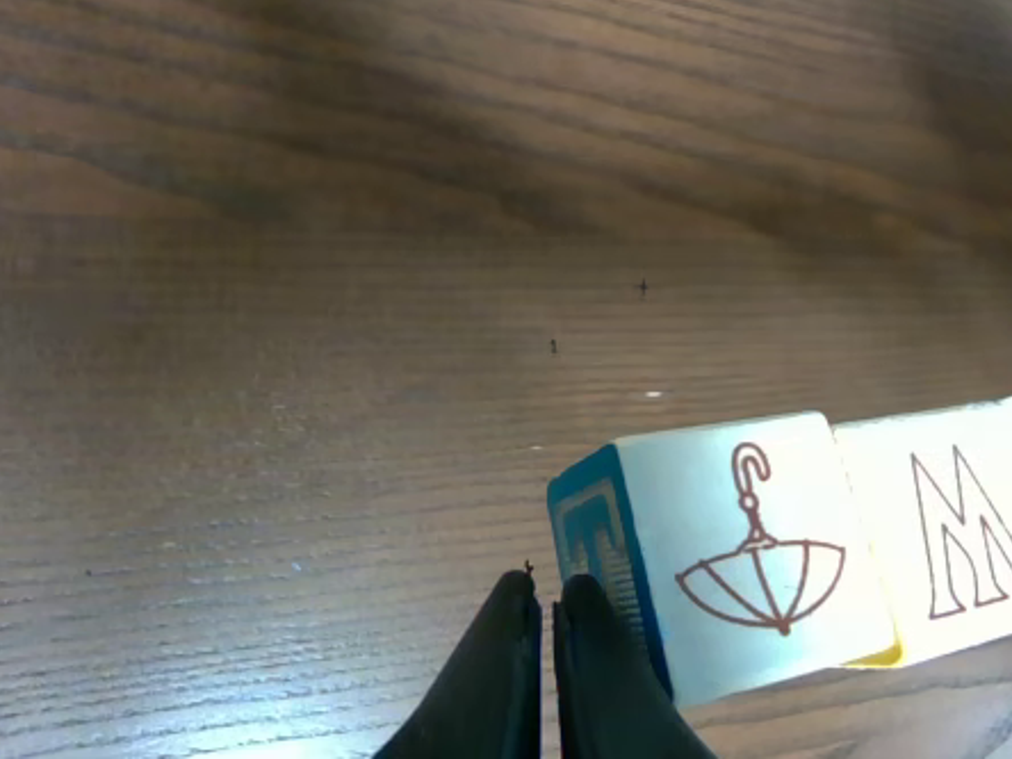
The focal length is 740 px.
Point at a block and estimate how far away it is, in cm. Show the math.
Pixel: (707, 523)
Edge pixels: (679, 430), (751, 687)
Size in pixels = sqrt((751 - 679)**2 + (687 - 430)**2) = 267 px
Actual size ~ 3.0 cm
Depth = focal length * actual size / size in pixels = 740 * 3.0 / 267 = 8.3 cm
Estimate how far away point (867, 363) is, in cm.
28.3
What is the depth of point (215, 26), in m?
0.200
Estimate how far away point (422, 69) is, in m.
0.223
